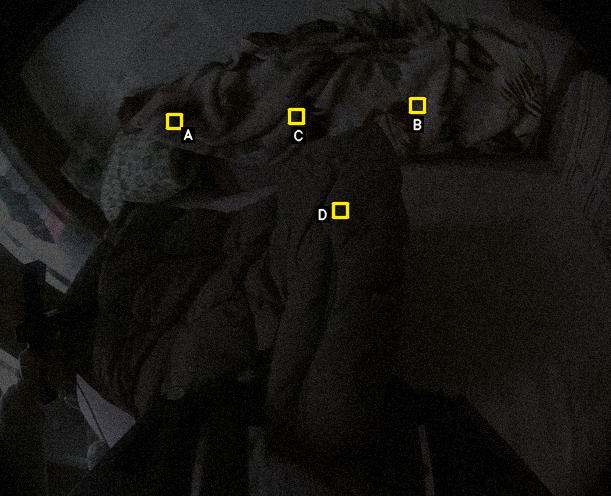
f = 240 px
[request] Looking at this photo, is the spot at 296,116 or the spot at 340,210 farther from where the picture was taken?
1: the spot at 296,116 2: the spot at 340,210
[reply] 1
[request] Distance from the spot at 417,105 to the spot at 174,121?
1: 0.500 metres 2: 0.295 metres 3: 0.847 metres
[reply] 1
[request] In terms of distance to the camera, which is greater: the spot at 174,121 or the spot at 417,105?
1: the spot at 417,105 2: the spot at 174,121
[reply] 2
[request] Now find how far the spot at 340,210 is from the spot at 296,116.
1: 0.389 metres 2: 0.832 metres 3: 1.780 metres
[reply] 1
